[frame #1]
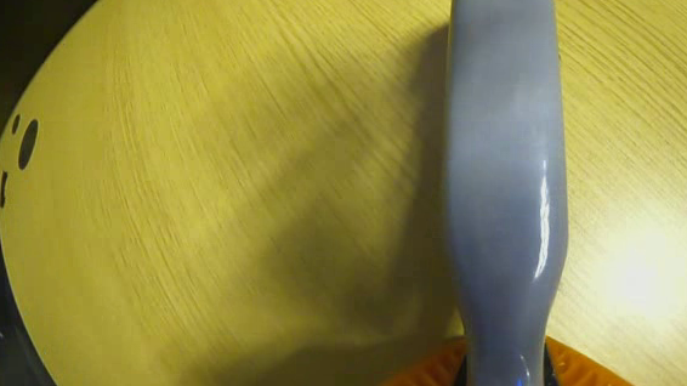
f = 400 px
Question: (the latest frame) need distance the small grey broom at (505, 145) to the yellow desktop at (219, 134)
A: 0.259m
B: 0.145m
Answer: B

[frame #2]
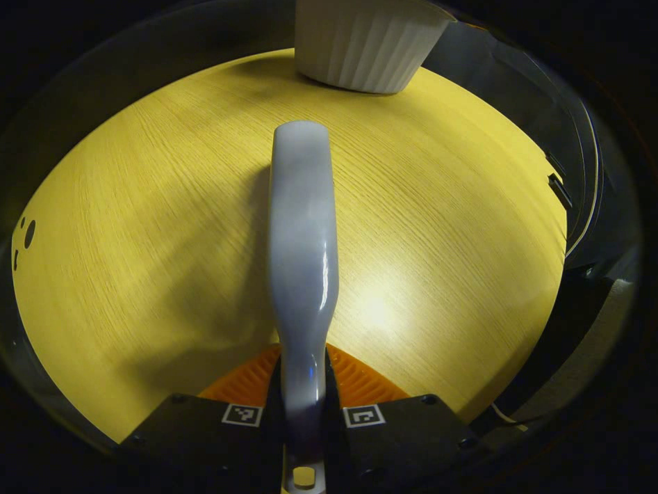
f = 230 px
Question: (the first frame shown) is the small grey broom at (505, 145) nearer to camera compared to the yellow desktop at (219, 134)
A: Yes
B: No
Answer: A

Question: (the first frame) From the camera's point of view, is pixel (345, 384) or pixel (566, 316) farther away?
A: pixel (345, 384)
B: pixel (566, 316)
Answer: A

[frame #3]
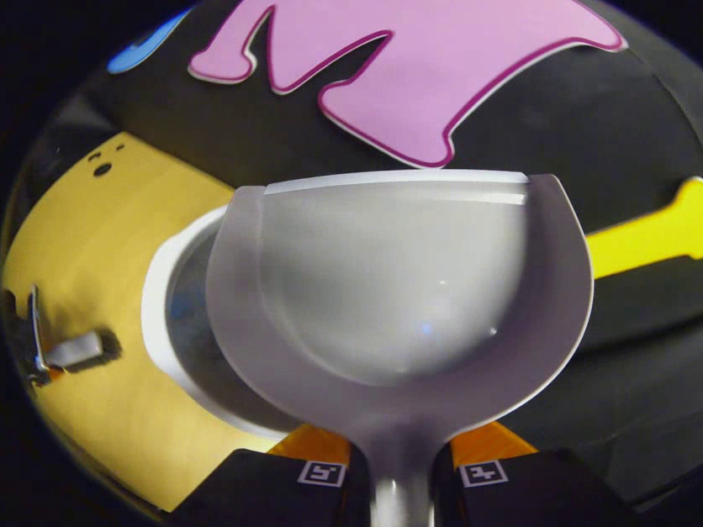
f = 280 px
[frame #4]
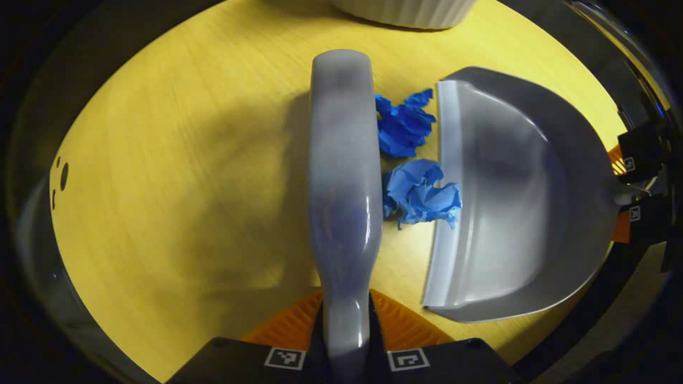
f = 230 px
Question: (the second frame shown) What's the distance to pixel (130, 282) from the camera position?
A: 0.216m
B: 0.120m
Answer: B

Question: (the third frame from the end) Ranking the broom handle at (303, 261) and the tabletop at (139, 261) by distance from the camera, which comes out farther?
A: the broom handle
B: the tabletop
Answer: B

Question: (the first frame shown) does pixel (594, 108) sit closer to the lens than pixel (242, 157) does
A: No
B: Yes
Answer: B

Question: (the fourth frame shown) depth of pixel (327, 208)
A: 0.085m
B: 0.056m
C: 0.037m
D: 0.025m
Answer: A

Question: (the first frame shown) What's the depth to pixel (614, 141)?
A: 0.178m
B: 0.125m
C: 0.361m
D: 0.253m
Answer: B

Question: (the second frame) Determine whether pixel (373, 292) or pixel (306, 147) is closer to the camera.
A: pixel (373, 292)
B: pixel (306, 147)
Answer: B

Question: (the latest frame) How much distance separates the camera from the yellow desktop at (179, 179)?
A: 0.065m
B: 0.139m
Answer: B

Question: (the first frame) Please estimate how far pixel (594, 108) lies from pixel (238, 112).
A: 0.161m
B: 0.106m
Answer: A

